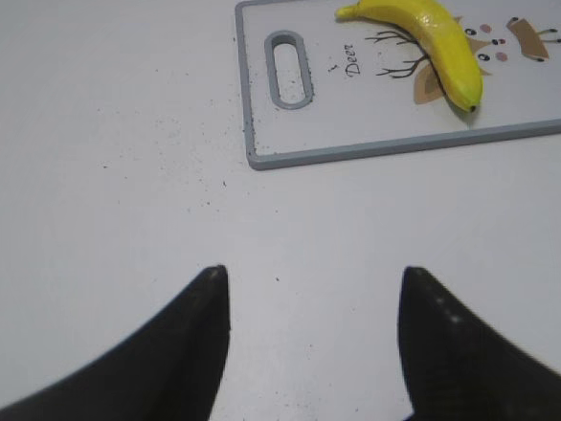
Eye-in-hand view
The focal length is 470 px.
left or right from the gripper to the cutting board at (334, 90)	right
